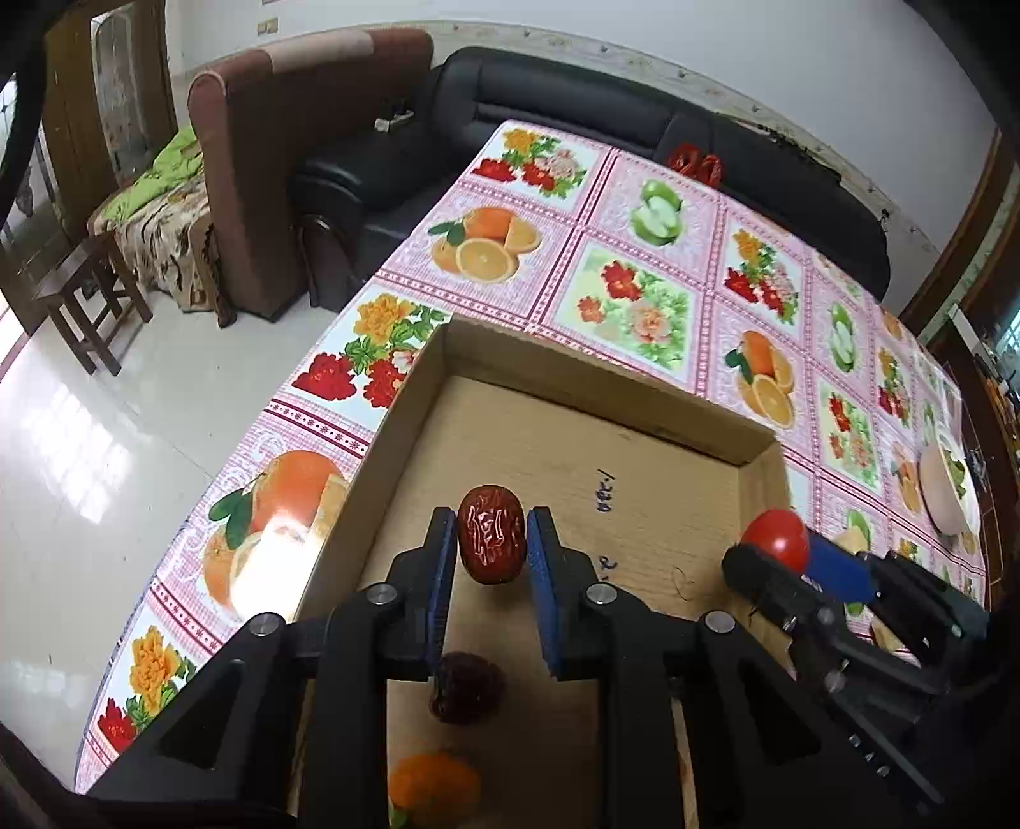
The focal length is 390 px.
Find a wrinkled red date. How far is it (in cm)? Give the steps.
Pixel: (490, 516)
Endpoints: (488, 484), (494, 583)
Apparent size = sqrt((494 - 488)^2 + (583 - 484)^2) = 99 px
Actual size ≈ 3.1 cm
Depth = focal length * actual size / apparent size = 390 * 3.1 / 99 = 12.2 cm
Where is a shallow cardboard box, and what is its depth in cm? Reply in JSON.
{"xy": [511, 410], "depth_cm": 20.9}
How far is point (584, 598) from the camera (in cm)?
7.7
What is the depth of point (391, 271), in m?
0.26
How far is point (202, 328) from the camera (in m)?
1.19
